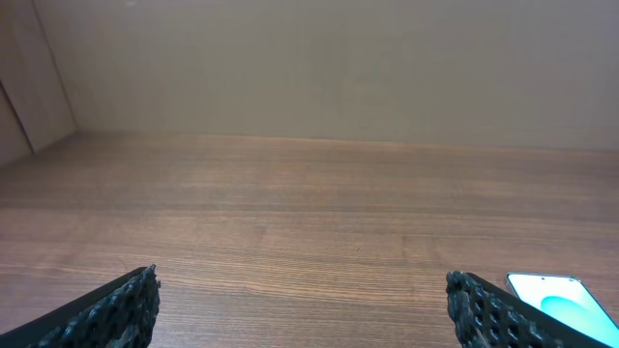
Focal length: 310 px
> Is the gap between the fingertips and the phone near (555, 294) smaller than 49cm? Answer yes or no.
yes
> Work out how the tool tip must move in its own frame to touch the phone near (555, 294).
right by 23.4cm; down by 15.9cm; forward by 14.4cm
